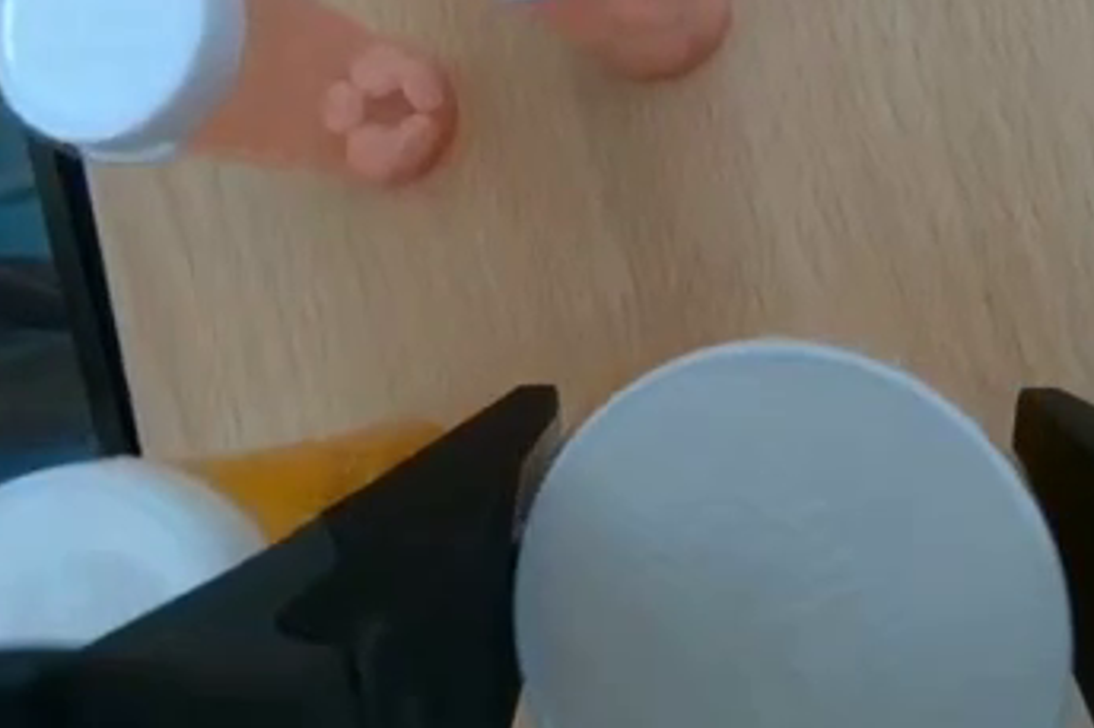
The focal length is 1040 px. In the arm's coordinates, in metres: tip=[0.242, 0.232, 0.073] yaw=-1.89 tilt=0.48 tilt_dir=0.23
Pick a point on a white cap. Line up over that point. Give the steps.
White cap: pixel (787, 586)
Spot straight below the gripper: (802, 420)
Gap right in the image ≈ 0.003 m
Gap up in the image ≈ -0.009 m
Image right, in the arm's axes = (cos(yaw), sin(yaw)) = (cos(-1.89), sin(-1.89)) = (-0.314, -0.949)
Image up, in the arm's axes = (-sin(yaw), cos(yaw)) = (0.949, -0.314)
Move = gap right · image right + gap up · image up = 0.003 · (-0.314, -0.949) + (-0.009) · (0.949, -0.314) = (-0.009, 0.000) m
New position = tip + move = (0.242, 0.232) + (-0.009, 0.000) = (0.233, 0.232) m
Distance to move = √((-0.009)² + 0.000²) = 0.009 m
Lined up already (within 0.02 m)? 0.009 < 0.02, so yes
